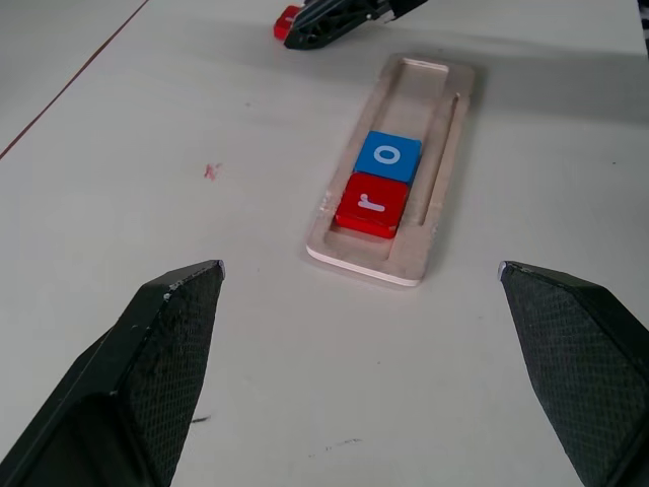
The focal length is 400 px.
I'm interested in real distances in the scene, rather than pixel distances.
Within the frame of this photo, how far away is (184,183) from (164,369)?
0.168 meters

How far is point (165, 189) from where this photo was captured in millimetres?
216

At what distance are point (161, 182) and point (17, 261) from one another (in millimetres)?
79

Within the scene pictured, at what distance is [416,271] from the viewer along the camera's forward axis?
18.8 centimetres

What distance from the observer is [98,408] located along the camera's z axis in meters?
0.055

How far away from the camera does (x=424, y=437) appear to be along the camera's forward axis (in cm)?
15.5

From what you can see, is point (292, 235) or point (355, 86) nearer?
point (292, 235)

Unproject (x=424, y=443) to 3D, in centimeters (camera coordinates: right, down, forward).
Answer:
(3.8, 7.7, 15.4)

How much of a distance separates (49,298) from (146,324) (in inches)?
6.06

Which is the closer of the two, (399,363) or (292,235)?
(399,363)

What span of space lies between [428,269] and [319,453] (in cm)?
9.5

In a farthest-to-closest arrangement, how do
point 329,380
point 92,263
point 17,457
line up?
point 92,263, point 329,380, point 17,457

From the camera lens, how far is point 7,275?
18.9 centimetres

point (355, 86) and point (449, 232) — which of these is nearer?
point (449, 232)

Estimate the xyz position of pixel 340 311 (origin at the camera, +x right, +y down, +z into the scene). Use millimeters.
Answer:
(7, 31, 184)

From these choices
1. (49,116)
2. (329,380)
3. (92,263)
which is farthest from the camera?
(49,116)

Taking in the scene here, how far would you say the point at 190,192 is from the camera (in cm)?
21.5

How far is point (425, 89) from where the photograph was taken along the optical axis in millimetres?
253

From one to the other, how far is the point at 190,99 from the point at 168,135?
0.104ft

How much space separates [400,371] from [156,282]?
12.2 cm

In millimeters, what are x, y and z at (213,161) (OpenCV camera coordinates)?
(-63, -47, 226)

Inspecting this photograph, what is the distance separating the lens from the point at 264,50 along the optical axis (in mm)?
277

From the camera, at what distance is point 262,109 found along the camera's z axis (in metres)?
0.248
